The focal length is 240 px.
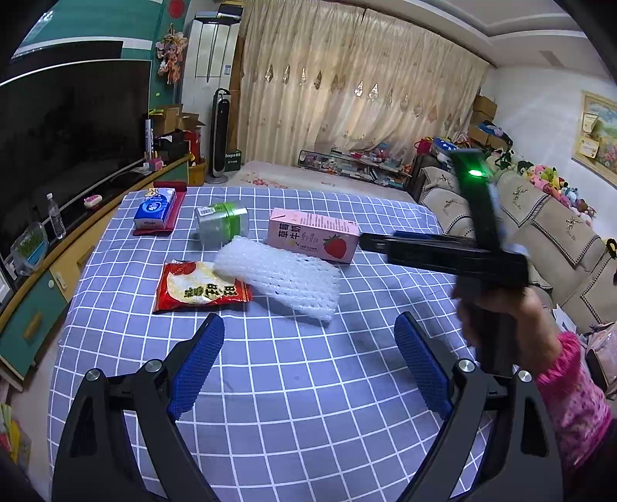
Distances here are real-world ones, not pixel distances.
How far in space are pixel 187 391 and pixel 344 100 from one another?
113.25 inches

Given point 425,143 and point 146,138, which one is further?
point 425,143

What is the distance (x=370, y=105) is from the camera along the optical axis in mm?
2256

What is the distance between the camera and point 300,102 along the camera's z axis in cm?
228.1

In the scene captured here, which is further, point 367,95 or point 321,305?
point 367,95

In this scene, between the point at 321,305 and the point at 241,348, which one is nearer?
the point at 241,348

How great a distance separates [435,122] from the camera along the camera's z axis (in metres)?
2.222

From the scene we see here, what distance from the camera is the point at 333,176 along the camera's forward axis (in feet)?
7.588

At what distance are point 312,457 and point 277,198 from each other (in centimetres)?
38.2

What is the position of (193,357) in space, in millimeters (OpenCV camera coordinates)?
(-43, 39, 77)

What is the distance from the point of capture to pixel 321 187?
2.014 meters

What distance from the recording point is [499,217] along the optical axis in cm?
13.3

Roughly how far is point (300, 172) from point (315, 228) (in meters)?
2.159

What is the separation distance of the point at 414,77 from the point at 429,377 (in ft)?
9.902

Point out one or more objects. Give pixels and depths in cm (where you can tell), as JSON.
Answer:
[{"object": "pink strawberry milk carton", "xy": [314, 239], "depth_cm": 30.9}, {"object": "sofa", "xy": [540, 216]}, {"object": "blue tissue pack", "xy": [155, 210], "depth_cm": 29.6}, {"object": "white foam net sleeve", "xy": [281, 276]}, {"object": "TV", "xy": [69, 131]}, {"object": "green lid", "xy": [223, 223], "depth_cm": 29.4}]

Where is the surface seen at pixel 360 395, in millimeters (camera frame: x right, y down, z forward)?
(48, 124, 180)

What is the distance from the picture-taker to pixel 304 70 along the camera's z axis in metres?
2.045

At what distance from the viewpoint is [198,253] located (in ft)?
0.944
